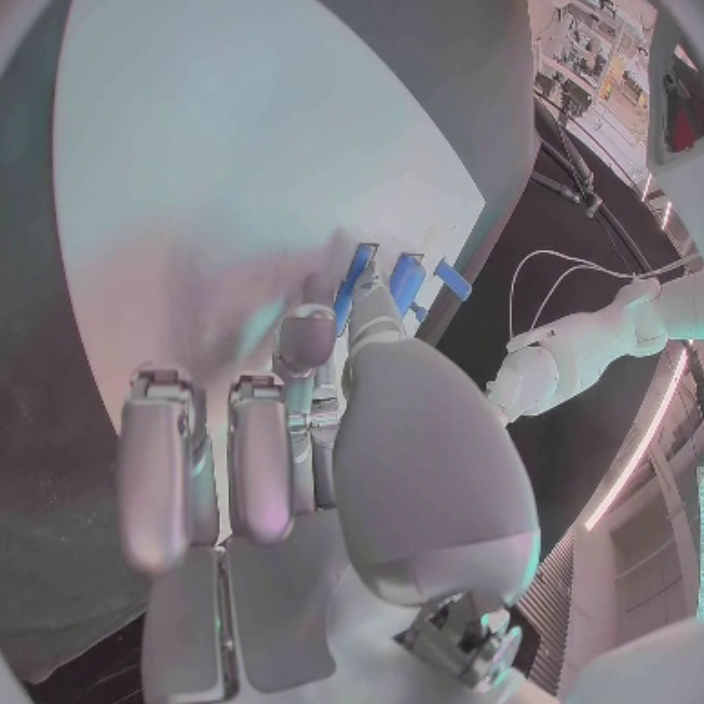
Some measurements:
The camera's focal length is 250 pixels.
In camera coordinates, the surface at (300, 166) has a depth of 82 mm.
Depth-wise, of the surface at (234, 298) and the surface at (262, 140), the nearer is the surface at (262, 140).
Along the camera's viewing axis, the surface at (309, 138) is 78 mm out.
